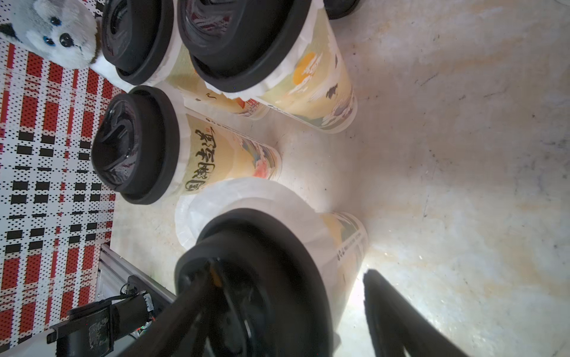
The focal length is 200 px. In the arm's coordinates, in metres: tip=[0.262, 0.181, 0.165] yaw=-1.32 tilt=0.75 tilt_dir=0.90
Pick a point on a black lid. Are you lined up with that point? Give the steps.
Black lid: pixel (137, 24)
Spot straight below the gripper: (288, 289)
Error right in the image ≈ -0.122 m
Error up in the image ≈ 0.164 m
Image right, in the arm's axes = (cos(yaw), sin(yaw)) = (cos(-1.32), sin(-1.32)) = (0.248, -0.969)
Image up, in the arm's axes = (-sin(yaw), cos(yaw)) = (0.969, 0.248)
Move = error right * image right + error up * image up = -0.122 * (0.248, -0.969) + 0.164 * (0.969, 0.248) = (0.129, 0.159) m
Target = tip + move = (0.262, 0.181) + (0.129, 0.159) = (0.391, 0.340) m
Length of the move = sqrt(0.129^2 + 0.159^2) = 0.205 m
Lined up (within 0.02 m)? 0.205 >= 0.02, so no
